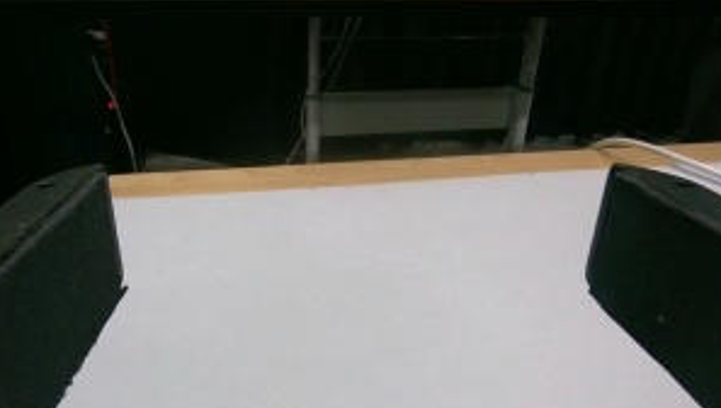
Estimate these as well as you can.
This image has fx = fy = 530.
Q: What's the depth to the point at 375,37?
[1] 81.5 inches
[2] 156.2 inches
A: [1] 81.5 inches
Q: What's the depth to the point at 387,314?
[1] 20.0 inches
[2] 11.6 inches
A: [2] 11.6 inches
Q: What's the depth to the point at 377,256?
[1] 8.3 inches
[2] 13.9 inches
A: [2] 13.9 inches
